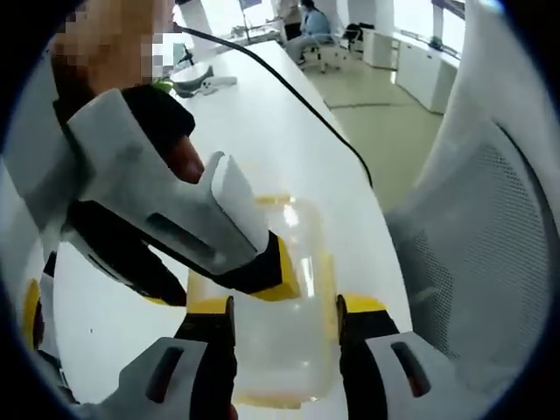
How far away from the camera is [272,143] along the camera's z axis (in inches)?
12.41

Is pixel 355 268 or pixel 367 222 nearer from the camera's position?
pixel 355 268

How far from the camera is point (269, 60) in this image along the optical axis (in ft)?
2.084

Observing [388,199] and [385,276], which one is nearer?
[385,276]

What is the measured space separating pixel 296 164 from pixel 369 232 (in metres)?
0.149

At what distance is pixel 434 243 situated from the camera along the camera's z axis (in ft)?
0.529

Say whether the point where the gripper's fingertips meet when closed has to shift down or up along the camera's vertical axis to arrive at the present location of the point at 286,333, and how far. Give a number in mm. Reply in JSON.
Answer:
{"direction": "down", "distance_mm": 81}

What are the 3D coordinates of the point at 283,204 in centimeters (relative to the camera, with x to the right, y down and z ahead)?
(-0.1, -0.9, 24.6)

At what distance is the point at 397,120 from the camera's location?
1.542 metres

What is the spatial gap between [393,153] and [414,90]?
1538 millimetres

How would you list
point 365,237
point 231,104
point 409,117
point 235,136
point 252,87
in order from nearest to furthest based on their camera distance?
point 365,237 → point 235,136 → point 231,104 → point 252,87 → point 409,117

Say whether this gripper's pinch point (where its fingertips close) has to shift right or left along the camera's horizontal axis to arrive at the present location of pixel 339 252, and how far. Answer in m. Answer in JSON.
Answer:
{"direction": "right", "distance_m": 0.065}

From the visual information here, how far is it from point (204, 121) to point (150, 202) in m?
0.480

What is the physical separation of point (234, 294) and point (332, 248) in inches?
4.97

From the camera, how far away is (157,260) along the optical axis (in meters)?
0.093

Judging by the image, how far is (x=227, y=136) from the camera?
13.89 inches

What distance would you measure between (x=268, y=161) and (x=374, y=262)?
0.714 feet

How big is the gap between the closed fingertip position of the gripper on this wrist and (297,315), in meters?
0.083

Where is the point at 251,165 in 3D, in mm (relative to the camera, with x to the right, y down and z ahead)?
(-54, -73, 295)

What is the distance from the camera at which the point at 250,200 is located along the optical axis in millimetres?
57

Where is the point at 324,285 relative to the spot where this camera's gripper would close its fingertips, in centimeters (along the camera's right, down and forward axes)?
(4.6, 3.1, 6.5)

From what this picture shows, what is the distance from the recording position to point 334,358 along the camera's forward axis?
14.6 centimetres

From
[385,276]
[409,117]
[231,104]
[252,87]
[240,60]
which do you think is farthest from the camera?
[409,117]

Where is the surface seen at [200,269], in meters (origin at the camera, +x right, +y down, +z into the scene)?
(-0.030, 0.021, 0.060)

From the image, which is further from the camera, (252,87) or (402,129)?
(402,129)

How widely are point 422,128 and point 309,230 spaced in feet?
6.954

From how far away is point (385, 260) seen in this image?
0.623 ft
